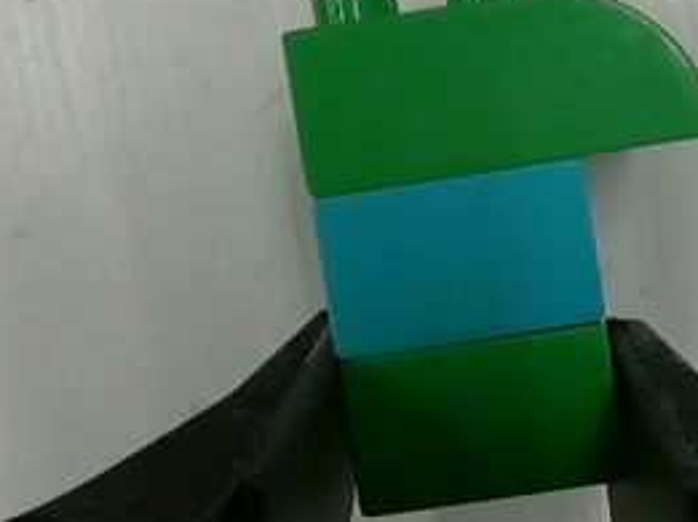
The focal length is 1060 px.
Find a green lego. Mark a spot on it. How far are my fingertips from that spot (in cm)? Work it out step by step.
Where the fingertips would meet: at (480, 339), depth ≈ 14.9 cm
Green lego: at (493, 81), depth ≈ 11.9 cm
Ahead = object depth - fingertip depth = 11.9 - 14.9 = -3.0 cm
Right of the fingertips ≈ 0.1 cm
Down from the fingertips ≈ -3.3 cm
Distance = √(ahead² + right² + down²) = √((-3.0)² + 0.1² + (-3.3)²) = 4.5 cm
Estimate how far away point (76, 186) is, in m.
0.166
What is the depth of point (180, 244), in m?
0.166
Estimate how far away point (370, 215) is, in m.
0.121
